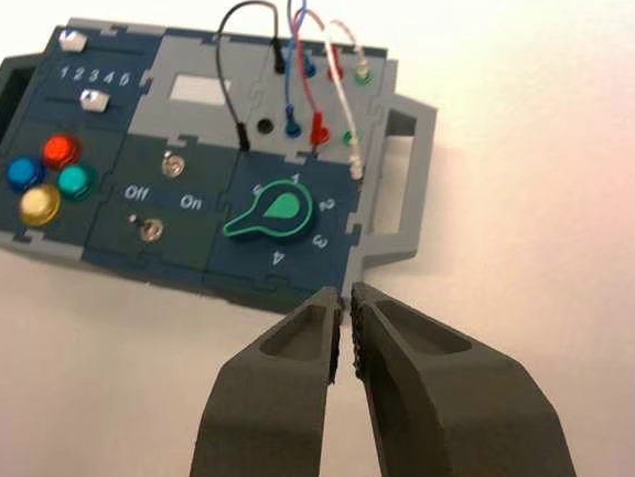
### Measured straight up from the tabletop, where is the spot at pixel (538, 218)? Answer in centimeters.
Roughly 0.0 centimeters.

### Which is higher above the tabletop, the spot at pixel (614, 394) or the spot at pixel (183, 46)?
The spot at pixel (183, 46).

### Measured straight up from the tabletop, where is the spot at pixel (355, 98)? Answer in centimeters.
Roughly 8.6 centimeters.

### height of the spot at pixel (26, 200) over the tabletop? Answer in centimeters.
Roughly 9.5 centimeters.

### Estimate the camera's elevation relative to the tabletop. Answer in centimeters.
Roughly 40.9 centimeters.

